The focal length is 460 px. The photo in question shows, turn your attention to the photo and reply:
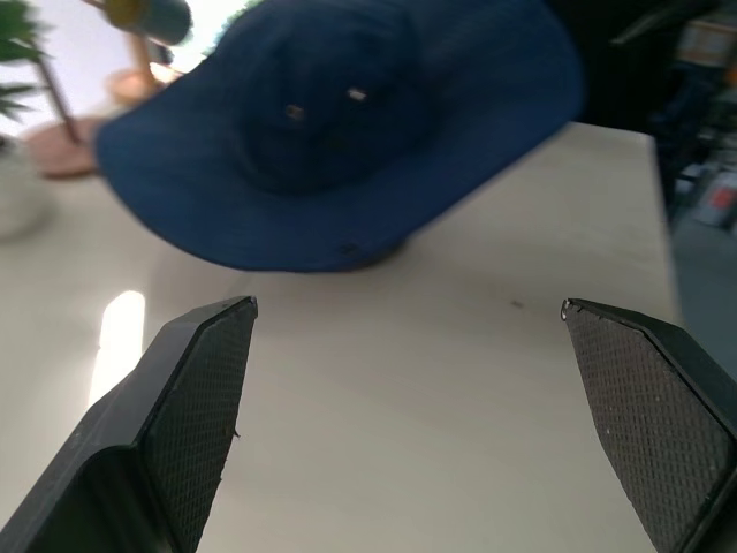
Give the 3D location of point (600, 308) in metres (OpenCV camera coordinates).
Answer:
(0.045, 0.006, 0.087)

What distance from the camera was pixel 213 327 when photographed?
7.8 centimetres

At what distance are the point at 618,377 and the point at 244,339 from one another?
0.073m

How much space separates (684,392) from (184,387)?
73 mm

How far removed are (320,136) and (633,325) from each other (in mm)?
278

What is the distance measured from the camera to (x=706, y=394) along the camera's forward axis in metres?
0.063

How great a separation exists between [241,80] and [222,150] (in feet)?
0.171

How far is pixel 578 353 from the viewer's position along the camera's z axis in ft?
0.315

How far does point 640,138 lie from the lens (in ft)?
2.156

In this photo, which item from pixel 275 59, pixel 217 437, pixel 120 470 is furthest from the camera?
pixel 275 59

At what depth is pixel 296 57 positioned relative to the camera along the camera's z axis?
0.306 m

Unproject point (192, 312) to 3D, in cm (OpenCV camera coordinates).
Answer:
(-3.3, 0.6, 8.5)

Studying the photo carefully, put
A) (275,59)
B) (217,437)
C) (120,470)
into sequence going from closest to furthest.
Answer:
(120,470), (217,437), (275,59)

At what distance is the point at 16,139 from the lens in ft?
1.513

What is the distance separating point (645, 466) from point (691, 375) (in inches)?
0.74

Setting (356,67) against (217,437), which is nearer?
(217,437)

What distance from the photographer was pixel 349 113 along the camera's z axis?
0.316 meters

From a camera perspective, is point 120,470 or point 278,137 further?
point 278,137

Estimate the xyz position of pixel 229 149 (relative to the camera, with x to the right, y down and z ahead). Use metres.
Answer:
(-0.103, -0.096, 0.336)

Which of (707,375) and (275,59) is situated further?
(275,59)

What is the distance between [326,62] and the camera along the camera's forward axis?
30.6 centimetres

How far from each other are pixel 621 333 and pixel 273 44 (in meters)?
0.305

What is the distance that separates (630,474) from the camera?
7.8 cm
